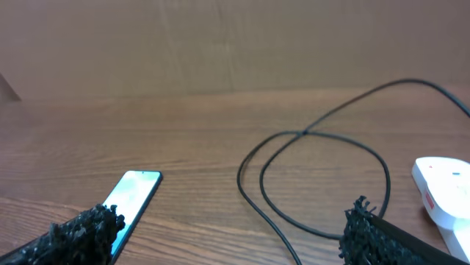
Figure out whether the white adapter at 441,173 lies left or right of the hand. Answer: Right.
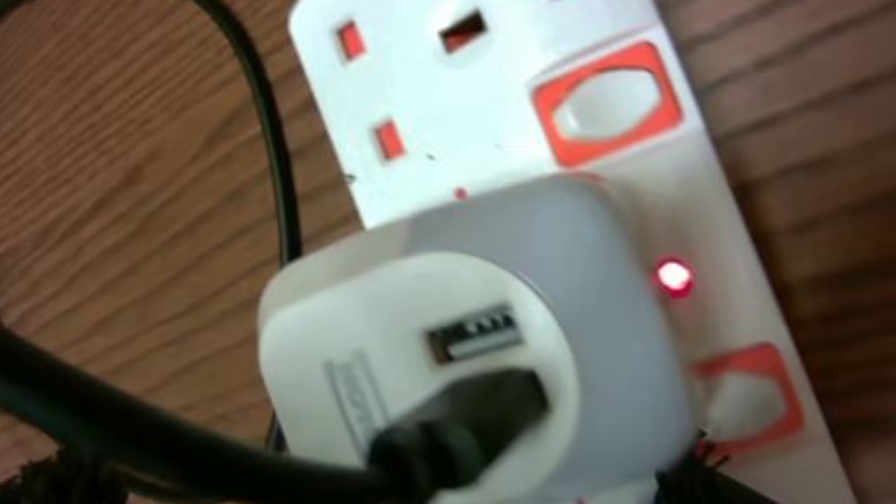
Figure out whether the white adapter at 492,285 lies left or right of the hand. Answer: Right.
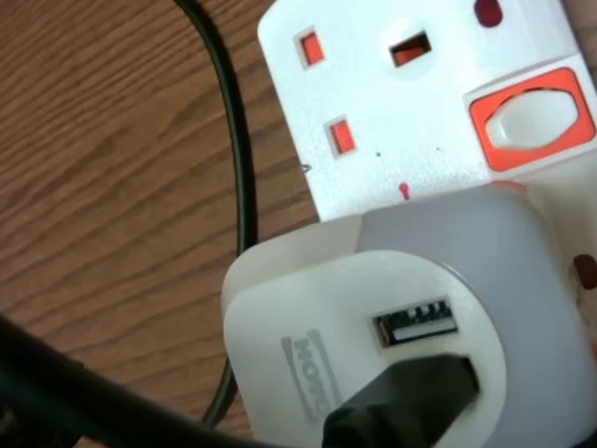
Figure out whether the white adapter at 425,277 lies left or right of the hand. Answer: Right.
